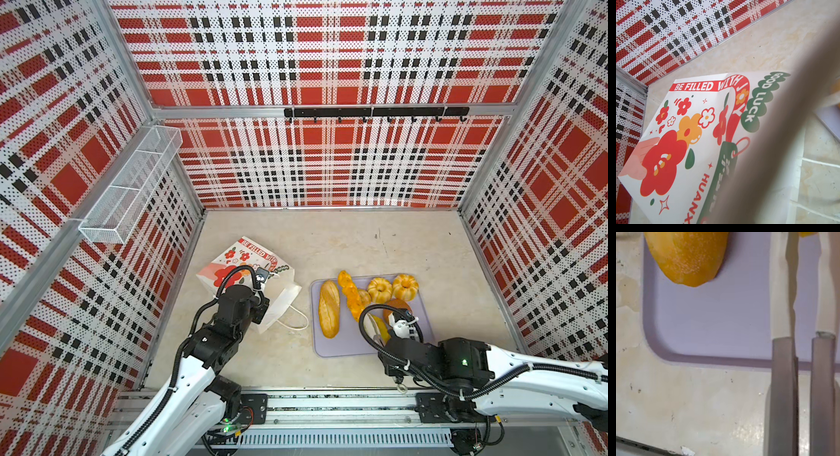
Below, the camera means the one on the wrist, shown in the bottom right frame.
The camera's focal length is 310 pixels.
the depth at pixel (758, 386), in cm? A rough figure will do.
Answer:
It's 23 cm away.
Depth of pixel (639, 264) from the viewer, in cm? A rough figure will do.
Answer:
That's 30 cm.
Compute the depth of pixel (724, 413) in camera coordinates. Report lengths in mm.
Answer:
Maybe 251 mm.
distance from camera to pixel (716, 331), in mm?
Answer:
Depth: 252 mm.
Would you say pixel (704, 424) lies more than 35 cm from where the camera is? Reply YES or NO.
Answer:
NO
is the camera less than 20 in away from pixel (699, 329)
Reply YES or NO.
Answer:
YES
